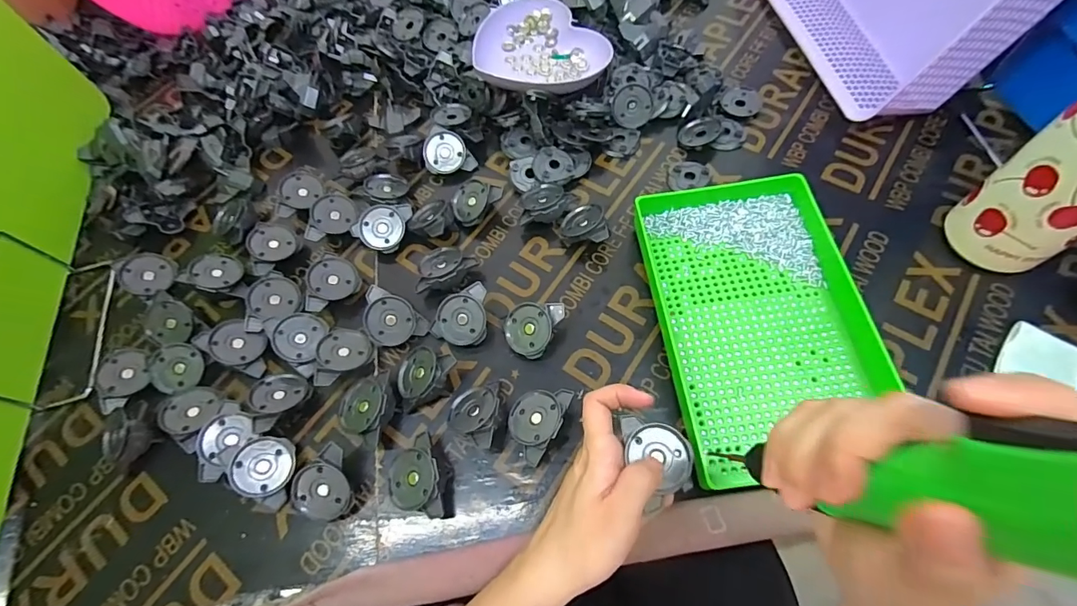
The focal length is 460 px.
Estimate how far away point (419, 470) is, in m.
0.338
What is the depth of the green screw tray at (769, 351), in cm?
38.3
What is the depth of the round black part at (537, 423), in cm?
35.9
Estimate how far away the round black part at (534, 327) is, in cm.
39.5
